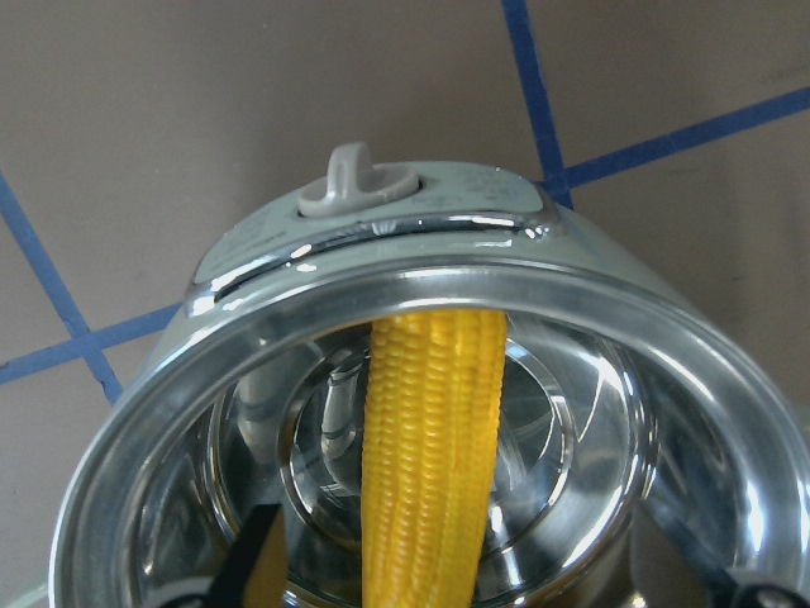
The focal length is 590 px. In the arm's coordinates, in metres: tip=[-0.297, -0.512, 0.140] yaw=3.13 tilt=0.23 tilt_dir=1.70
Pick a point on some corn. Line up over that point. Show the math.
Corn: at (437, 360)
Spot straight below the gripper: (438, 424)
Error right in the picture ≈ 0.000 m
Error up in the picture ≈ 0.025 m
Picture right, in the arm's axes = (cos(yaw), sin(yaw)) = (cos(3.13), sin(3.13)) = (-1.000, 0.012)
Picture up, in the arm's axes = (-sin(yaw), cos(yaw)) = (-0.012, -1.000)
Move = error right * picture right + error up * picture up = 0.000 * (-1.000, 0.012) + 0.025 * (-0.012, -1.000) = (0.000, -0.025) m
New position = tip + move = (-0.297, -0.512) + (0.000, -0.025) = (-0.297, -0.537) m
Length of the move = sqrt(0.000^2 + (-0.025)^2) = 0.025 m
Already lined up (within 0.02 m)? 0.025 >= 0.02, so no
